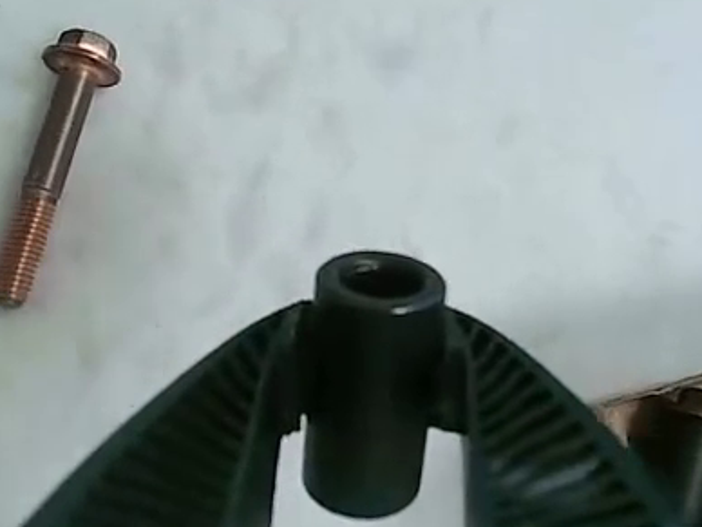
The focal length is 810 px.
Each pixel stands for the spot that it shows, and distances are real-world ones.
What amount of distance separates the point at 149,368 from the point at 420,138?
0.104 metres

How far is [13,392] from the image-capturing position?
0.208 metres

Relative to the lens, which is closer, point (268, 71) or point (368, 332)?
point (368, 332)

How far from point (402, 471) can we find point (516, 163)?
5.84 inches

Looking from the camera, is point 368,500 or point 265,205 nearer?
point 368,500

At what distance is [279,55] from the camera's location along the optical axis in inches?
9.80

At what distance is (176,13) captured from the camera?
0.803ft

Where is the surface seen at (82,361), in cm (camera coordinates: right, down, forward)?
(-6.7, 2.4, 21.3)

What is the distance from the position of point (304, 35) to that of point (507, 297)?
103 mm

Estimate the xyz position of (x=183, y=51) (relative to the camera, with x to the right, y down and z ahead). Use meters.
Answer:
(-0.049, -0.063, 0.242)

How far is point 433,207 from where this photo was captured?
246 mm

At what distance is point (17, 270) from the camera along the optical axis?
207 mm

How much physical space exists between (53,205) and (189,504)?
142 mm

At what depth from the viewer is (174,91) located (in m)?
0.238

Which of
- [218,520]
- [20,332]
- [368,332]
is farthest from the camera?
[20,332]

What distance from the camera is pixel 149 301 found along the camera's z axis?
220 mm

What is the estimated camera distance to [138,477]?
0.095m
